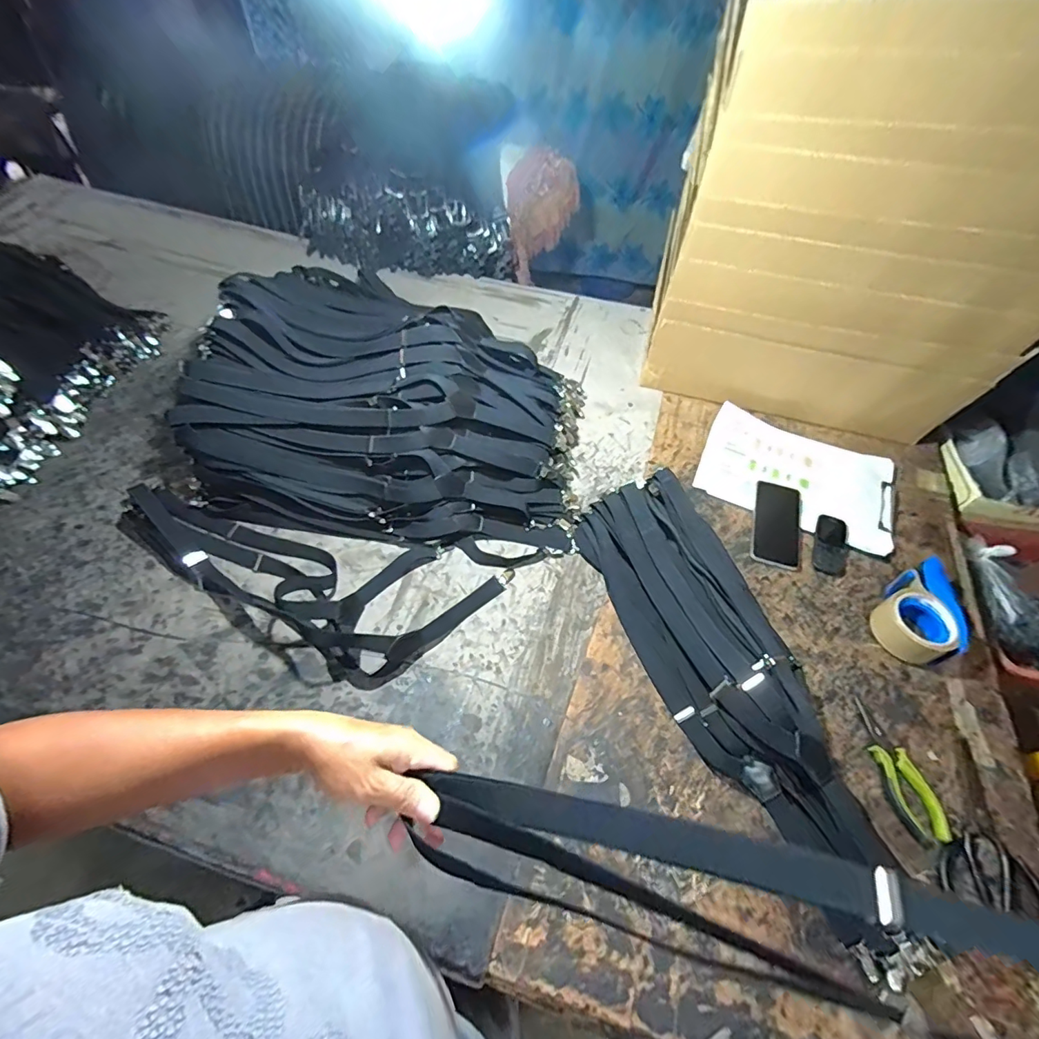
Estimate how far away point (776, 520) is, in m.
0.83
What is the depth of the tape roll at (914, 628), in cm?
71.4
